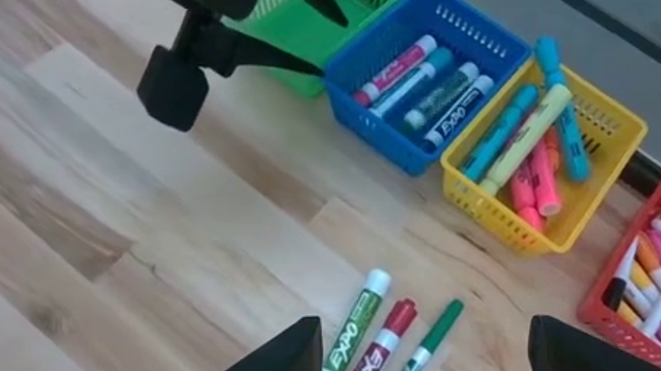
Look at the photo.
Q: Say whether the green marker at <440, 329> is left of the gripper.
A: No
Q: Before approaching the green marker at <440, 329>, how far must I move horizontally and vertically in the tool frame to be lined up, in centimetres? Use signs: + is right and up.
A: (3.2, -12.2)
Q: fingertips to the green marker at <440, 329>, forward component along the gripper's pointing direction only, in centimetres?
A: 21.3
